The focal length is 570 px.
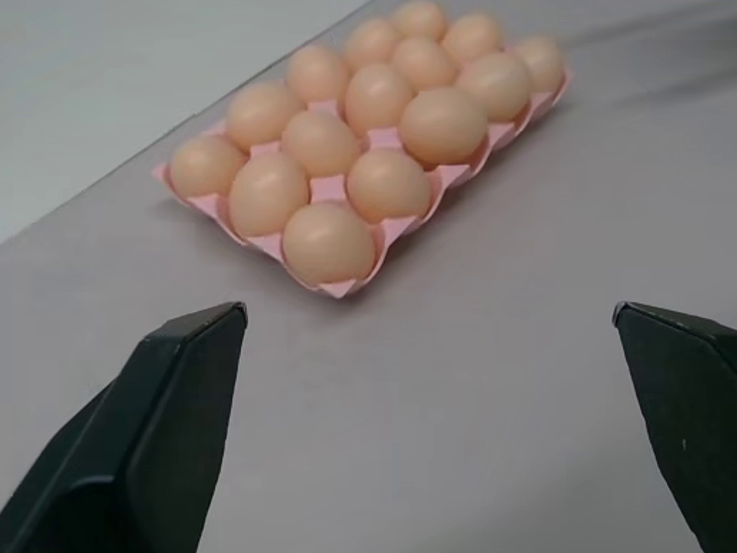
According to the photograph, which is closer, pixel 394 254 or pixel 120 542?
pixel 120 542

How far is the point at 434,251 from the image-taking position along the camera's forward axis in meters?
0.293

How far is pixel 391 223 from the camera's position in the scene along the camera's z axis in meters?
0.266

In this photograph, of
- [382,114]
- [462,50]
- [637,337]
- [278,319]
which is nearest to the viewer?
[637,337]

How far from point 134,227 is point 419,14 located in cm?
22.4

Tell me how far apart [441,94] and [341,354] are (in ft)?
0.465

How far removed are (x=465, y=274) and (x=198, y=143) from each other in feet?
0.488

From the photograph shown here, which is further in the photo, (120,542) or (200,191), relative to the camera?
(200,191)

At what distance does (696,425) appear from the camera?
0.253ft

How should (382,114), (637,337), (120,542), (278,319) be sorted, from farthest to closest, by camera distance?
(382,114) → (278,319) → (637,337) → (120,542)

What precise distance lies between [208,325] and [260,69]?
1.217ft

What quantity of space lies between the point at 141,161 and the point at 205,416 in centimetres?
30.8

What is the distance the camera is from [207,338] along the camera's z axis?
0.080 m

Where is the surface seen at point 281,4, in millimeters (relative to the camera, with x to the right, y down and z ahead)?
(-74, -231, 482)

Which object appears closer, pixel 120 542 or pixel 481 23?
pixel 120 542

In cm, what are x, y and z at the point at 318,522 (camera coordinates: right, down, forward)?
(-1.8, 9.1, 20.4)

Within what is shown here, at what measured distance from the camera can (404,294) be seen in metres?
0.274

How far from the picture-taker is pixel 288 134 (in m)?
0.283

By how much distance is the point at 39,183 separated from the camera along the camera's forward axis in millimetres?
339

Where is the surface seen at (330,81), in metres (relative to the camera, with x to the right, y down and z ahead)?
(-0.022, -0.110, 0.322)

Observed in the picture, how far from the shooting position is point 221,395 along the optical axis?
0.291ft

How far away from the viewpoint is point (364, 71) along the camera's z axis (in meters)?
0.310

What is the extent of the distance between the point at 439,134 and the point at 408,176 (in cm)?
3.2
